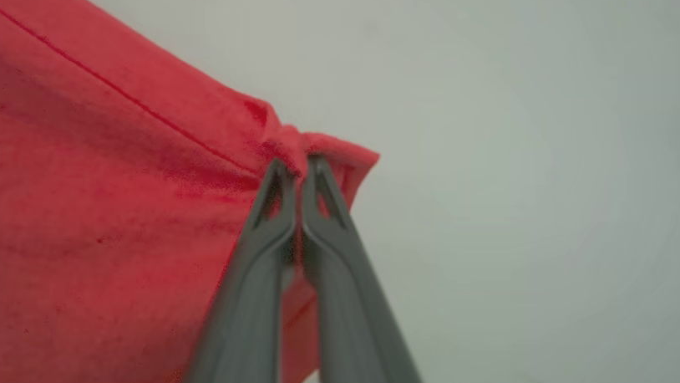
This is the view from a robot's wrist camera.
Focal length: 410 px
Which of point (494, 26) and point (617, 191) is the camera farther from? -> point (617, 191)
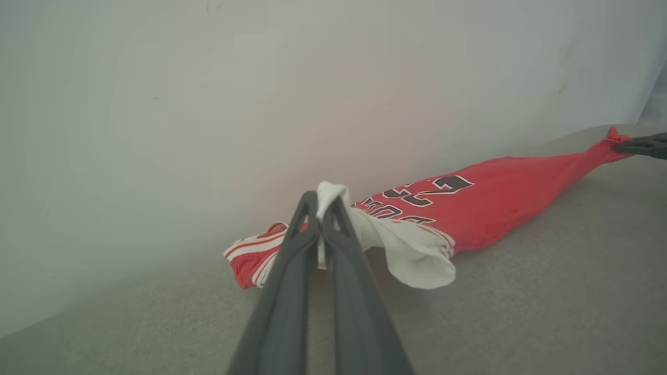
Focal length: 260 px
Which of point (508, 292) and point (497, 241) is the camera farther from? -> point (497, 241)
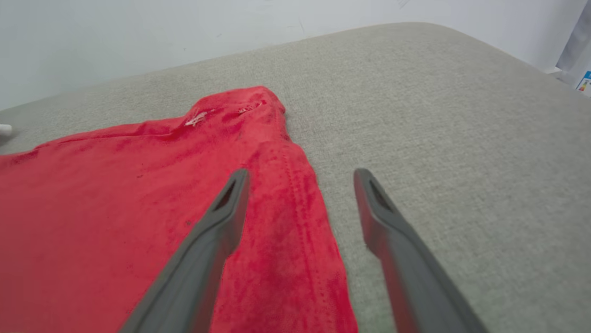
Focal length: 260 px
Which of the red hem at pixel (299, 239) and point (351, 182) is the camera farther from? -> point (351, 182)
